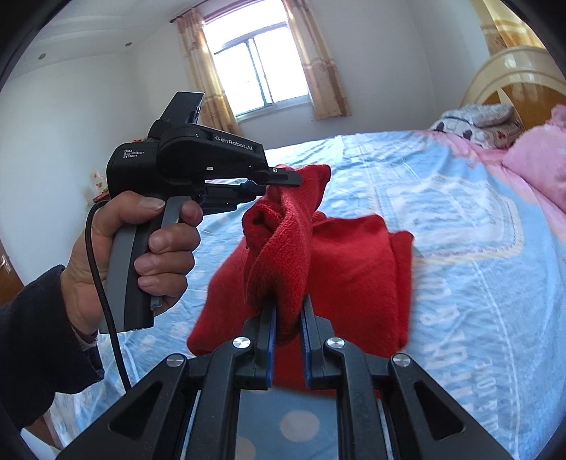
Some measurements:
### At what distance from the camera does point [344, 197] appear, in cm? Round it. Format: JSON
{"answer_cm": 42}

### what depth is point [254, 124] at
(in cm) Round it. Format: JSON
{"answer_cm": 202}

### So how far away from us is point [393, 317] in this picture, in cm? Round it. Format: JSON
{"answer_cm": 16}

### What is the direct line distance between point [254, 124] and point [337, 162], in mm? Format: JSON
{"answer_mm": 1748}

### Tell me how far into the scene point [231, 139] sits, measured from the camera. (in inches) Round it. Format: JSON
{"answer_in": 5}

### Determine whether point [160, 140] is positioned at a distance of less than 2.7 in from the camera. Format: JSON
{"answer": false}

